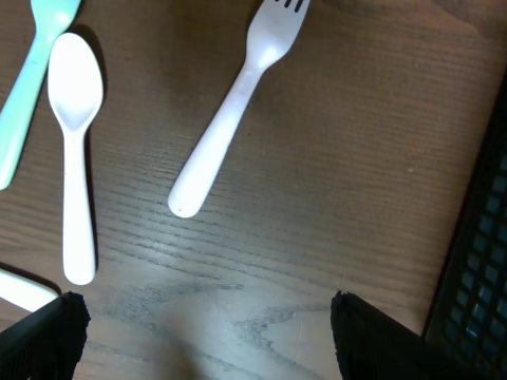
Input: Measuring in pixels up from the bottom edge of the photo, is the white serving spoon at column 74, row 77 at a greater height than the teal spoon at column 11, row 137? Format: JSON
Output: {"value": "yes"}
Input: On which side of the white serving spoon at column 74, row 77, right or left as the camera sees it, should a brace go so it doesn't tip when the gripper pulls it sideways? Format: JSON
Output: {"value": "right"}
